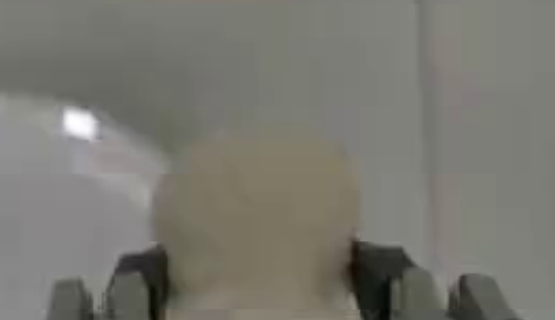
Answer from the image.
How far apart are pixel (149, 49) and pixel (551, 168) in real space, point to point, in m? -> 0.248 m.
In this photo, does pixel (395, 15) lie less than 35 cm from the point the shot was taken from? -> Nope.
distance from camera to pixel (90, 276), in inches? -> 15.3 in.
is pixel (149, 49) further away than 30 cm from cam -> Yep.
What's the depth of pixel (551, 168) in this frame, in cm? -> 41.3 cm.
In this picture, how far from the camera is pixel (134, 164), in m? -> 0.388 m.
